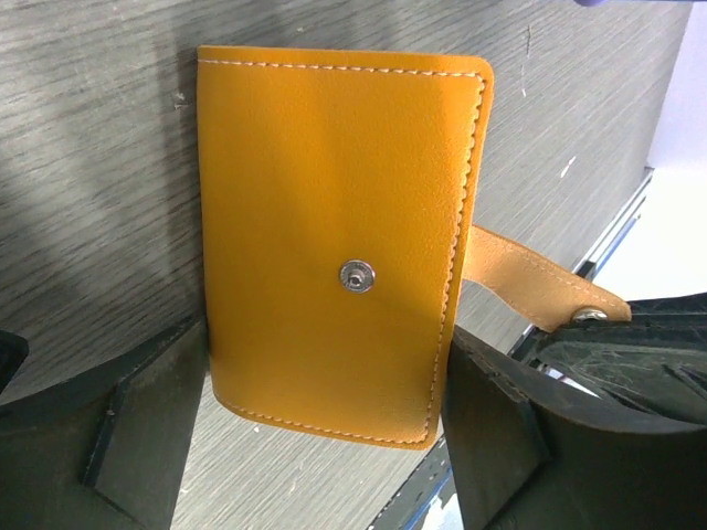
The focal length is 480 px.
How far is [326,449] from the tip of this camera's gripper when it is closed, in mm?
119

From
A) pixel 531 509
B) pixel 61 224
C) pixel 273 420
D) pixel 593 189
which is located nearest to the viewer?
pixel 531 509

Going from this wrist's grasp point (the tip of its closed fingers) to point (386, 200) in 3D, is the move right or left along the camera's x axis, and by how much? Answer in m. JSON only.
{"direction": "right", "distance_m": 0.020}

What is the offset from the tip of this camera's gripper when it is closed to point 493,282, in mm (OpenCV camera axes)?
(57, -13, 8)

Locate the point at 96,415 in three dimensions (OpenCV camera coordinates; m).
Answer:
(-0.042, 0.025, 0.076)

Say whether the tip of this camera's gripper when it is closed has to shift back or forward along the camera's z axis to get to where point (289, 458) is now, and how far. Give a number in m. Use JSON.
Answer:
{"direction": "forward", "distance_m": 0.069}

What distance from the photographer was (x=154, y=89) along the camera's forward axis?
11.3cm

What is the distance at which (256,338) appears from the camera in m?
0.134

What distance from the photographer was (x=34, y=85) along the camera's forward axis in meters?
0.093

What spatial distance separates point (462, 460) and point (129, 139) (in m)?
0.112

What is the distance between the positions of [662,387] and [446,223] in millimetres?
95

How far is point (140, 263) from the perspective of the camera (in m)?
0.126

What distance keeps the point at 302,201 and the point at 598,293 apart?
0.096 m

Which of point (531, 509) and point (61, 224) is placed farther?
point (61, 224)

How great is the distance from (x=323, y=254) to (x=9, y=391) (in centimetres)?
8.4

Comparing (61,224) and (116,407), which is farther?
(61,224)

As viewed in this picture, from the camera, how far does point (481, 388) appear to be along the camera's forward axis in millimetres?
102

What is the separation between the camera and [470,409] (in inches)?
4.31

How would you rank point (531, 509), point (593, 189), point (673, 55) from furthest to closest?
1. point (673, 55)
2. point (593, 189)
3. point (531, 509)

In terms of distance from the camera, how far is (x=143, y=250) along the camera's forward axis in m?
0.125

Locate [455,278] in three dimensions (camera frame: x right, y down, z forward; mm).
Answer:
(25, 3, 120)

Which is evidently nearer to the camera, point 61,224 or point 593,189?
point 61,224

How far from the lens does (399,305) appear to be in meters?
0.124

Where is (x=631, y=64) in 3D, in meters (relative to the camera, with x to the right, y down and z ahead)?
(0.233, -0.169, 0.413)

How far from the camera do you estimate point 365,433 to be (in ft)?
0.464

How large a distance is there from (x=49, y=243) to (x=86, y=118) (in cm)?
3.0

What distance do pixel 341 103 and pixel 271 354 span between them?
71mm
